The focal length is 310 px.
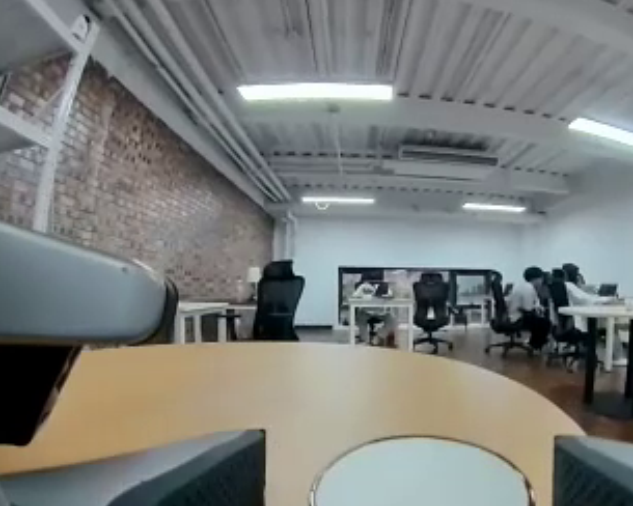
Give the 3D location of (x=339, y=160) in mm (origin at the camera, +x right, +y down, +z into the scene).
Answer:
(260, -1173, 3978)

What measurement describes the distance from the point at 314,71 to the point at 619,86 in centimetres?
292.7

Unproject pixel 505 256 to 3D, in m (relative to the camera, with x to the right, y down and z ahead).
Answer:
(2.689, 0.007, 3.961)

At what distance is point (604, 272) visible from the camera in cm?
294.3

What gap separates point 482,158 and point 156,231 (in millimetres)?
3699

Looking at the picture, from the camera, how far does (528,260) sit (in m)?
3.856

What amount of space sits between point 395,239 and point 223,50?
3.155 metres

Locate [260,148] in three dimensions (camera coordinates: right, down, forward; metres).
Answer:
(-0.810, -1.452, 4.462)

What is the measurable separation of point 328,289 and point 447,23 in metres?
3.634

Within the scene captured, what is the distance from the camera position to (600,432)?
1085 millimetres

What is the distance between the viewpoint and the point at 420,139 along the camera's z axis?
3791mm

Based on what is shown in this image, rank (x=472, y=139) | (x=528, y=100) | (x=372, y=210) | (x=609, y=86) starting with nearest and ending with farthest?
1. (x=609, y=86)
2. (x=528, y=100)
3. (x=472, y=139)
4. (x=372, y=210)

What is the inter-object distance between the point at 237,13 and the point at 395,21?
117.4 centimetres

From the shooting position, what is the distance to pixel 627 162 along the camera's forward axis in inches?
106.22

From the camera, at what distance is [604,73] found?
6.082 feet

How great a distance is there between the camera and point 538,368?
241.4cm

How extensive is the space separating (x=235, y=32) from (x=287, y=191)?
107.56 inches

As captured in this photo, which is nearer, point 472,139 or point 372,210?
point 472,139

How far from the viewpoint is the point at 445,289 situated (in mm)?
3675

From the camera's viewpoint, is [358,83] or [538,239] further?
[538,239]

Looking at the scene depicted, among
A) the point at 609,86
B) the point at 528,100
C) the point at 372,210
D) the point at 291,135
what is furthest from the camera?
the point at 372,210

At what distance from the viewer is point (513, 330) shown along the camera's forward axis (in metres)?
2.968

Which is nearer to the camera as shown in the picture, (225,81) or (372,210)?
(225,81)
